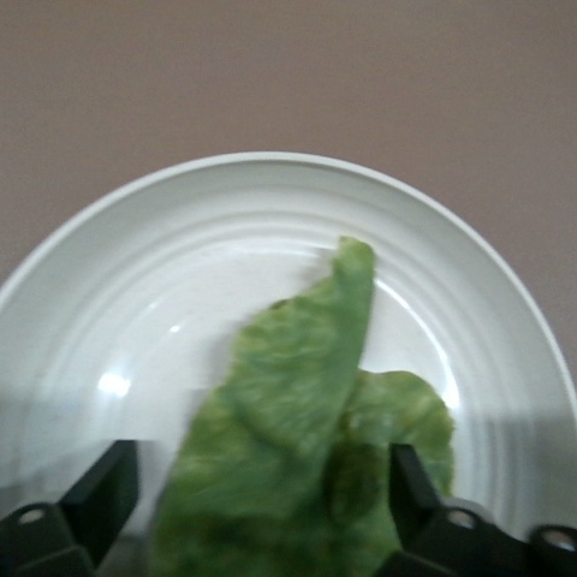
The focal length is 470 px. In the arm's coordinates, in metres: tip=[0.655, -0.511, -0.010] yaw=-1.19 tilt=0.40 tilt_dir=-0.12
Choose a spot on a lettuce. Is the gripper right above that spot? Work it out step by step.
Lettuce: at (309, 451)
Spot straight below the gripper: (265, 469)
Offset right in the picture: about 0.011 m
Offset up in the picture: about 0.008 m
Picture right, in the arm's axes = (cos(yaw), sin(yaw)) = (cos(-1.19), sin(-1.19)) = (0.372, -0.928)
Picture up, in the arm's axes = (-sin(yaw), cos(yaw)) = (0.928, 0.372)
Move = offset right * picture right + offset up * picture up = 0.011 * (0.372, -0.928) + 0.008 * (0.928, 0.372) = (0.012, -0.007) m
Target = tip + move = (0.655, -0.511) + (0.012, -0.007) = (0.667, -0.518) m
Distance to move = sqrt(0.012^2 + (-0.007)^2) = 0.014 m
Lined up (within 0.02 m)? 0.014 < 0.02, so yes
